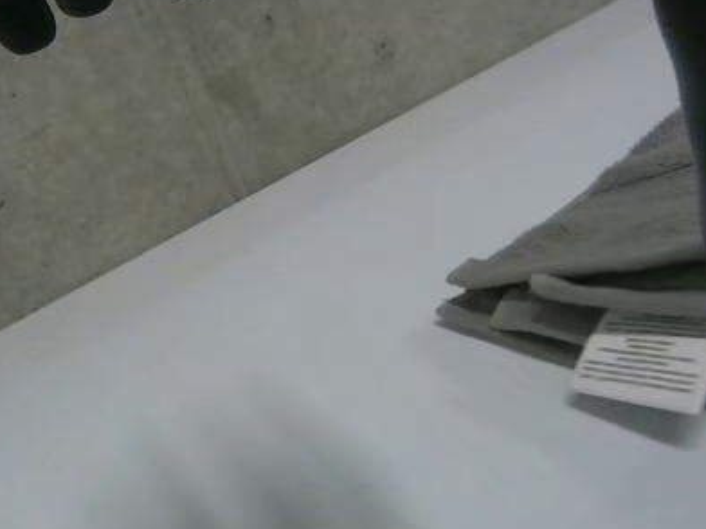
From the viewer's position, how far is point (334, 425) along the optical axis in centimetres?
28.6

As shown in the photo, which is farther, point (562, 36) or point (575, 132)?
point (562, 36)

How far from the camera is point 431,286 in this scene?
1.197ft

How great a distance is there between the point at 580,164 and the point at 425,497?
27.3 centimetres

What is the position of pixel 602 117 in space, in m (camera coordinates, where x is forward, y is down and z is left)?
(0.498, -0.102, -0.172)

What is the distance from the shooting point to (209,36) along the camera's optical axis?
26.23 inches

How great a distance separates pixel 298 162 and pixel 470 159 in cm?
25.8

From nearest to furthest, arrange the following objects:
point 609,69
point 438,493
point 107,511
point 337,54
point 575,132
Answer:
1. point 438,493
2. point 107,511
3. point 575,132
4. point 609,69
5. point 337,54

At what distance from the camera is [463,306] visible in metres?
0.33

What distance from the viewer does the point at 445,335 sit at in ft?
1.03

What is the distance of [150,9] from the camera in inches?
24.95

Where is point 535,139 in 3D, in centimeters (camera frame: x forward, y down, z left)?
(51.0, -9.0, -12.9)

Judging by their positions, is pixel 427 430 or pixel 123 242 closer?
pixel 427 430

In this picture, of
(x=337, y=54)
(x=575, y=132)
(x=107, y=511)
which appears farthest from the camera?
(x=337, y=54)

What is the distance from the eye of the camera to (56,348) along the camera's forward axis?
1.658ft

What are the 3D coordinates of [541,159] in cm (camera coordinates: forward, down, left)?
(46.9, -6.9, -12.3)

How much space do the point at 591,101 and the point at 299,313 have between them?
0.975 ft

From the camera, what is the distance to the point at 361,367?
0.32 m

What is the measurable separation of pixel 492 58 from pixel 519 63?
0.07 meters

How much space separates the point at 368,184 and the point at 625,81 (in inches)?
8.43

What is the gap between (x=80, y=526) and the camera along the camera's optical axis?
11.38 inches

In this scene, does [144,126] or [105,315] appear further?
[144,126]

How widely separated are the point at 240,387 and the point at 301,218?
23.8 cm
